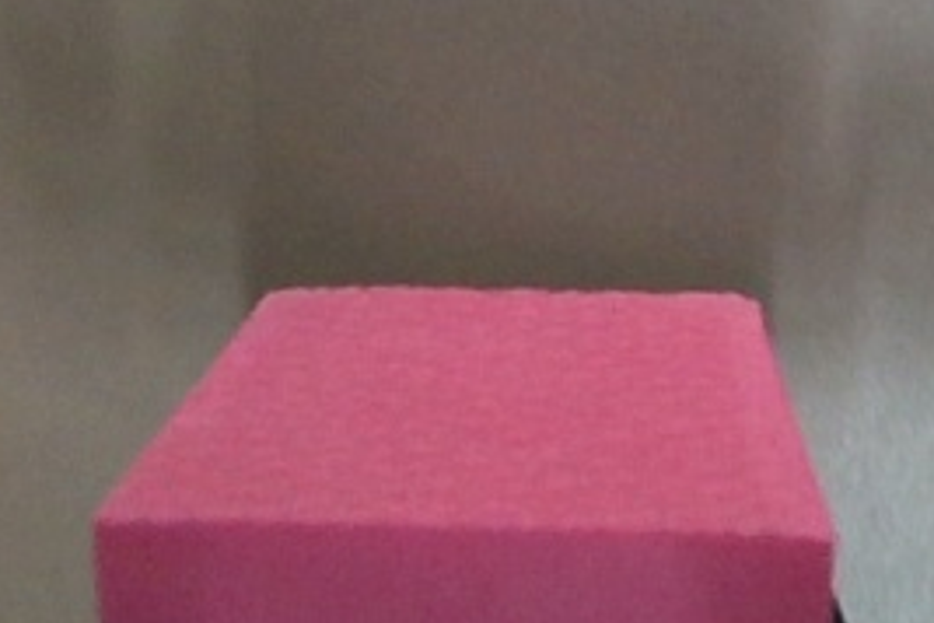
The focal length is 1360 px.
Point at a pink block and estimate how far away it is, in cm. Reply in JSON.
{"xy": [463, 572], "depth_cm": 10.7}
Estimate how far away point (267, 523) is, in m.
0.106
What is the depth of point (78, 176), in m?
0.186
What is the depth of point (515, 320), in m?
0.157
